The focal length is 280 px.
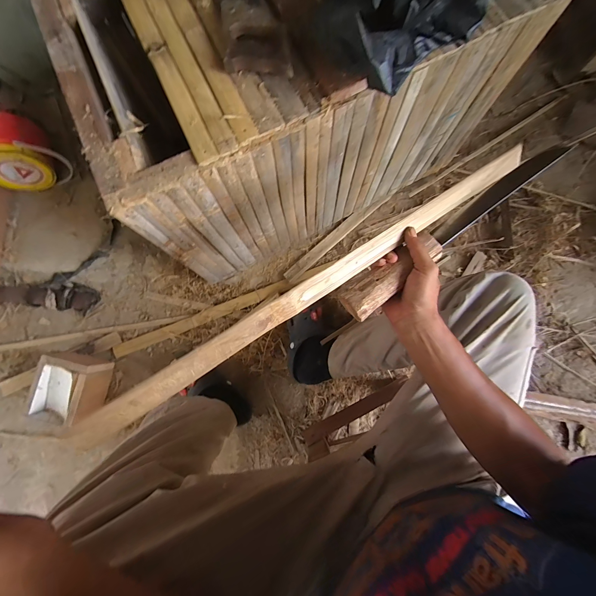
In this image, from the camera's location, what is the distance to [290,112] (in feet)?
1.322

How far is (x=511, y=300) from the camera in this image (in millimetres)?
489

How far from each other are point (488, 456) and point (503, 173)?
1.304ft

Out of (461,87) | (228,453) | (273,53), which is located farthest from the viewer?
(228,453)

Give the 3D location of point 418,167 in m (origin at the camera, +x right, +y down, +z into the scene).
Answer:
(0.317, -0.345, 0.734)

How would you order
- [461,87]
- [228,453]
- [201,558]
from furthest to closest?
[228,453] → [461,87] → [201,558]

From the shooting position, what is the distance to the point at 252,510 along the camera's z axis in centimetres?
37.2

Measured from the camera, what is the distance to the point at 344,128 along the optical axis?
1.492 ft

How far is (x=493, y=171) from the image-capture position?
408mm

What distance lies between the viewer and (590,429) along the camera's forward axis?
74.6 centimetres

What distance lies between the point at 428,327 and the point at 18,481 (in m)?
1.083

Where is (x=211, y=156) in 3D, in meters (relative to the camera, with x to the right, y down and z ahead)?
(-0.123, -0.201, 0.397)

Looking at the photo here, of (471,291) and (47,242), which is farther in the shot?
(47,242)

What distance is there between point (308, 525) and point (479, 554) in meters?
0.225

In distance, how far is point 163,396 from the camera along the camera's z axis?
0.290m

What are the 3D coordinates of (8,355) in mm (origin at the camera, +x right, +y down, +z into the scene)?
(-819, 162, 788)

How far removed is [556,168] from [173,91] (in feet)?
3.362

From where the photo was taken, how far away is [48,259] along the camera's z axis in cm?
83.1

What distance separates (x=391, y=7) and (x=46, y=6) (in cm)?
56.1

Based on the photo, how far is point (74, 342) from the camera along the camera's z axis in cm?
79.1

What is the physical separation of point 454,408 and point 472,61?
1.771 feet

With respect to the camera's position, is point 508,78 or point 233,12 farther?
point 508,78

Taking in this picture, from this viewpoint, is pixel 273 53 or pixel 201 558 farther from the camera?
pixel 273 53
